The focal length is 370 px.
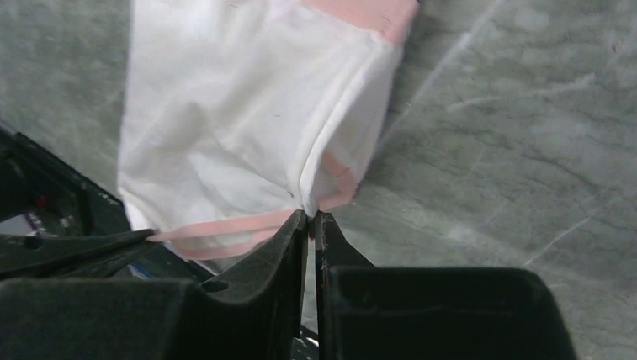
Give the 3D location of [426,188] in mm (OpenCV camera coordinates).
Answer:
(47, 4, 157)

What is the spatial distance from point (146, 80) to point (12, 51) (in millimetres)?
189

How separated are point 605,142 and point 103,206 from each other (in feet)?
1.19

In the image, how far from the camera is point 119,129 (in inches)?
10.60

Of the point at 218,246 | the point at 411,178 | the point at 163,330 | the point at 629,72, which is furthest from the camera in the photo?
the point at 218,246

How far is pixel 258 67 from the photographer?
6.73 inches

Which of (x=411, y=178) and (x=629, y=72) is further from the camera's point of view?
(x=411, y=178)

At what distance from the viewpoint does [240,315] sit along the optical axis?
0.160 feet

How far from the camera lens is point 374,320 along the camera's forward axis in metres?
0.03

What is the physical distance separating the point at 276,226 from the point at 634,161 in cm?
15.8

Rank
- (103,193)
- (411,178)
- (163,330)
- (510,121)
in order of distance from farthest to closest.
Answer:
(103,193) → (411,178) → (510,121) → (163,330)

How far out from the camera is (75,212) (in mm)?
349

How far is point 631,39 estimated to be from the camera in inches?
4.04

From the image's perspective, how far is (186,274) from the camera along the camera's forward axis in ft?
0.99

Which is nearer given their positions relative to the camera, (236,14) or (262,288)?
(262,288)

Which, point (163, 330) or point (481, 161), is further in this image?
point (481, 161)

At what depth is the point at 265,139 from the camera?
0.600ft

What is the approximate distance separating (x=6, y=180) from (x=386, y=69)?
39.5 cm

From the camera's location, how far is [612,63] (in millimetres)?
107

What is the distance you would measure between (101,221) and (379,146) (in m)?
0.30

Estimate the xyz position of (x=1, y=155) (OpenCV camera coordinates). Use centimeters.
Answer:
(-31.8, -2.5, 37.0)

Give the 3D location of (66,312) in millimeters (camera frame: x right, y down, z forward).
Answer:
(-22, 12, 33)

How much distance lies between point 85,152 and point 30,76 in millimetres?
80
